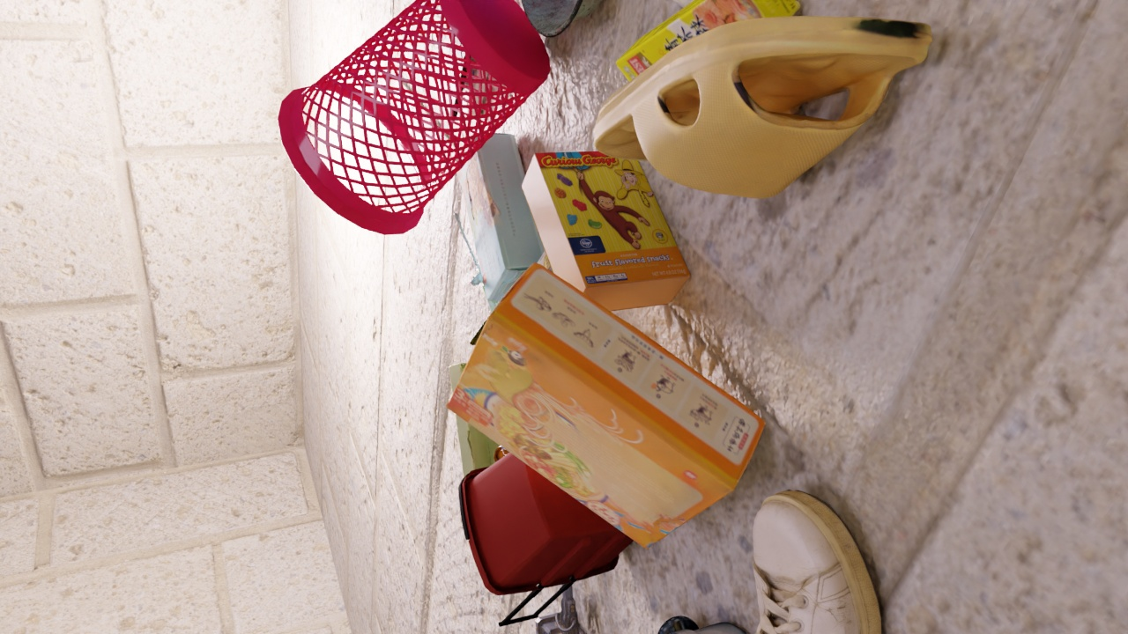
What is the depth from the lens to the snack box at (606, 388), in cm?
59.5
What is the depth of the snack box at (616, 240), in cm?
63.4
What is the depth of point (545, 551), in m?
0.681
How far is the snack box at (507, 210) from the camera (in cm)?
87.8
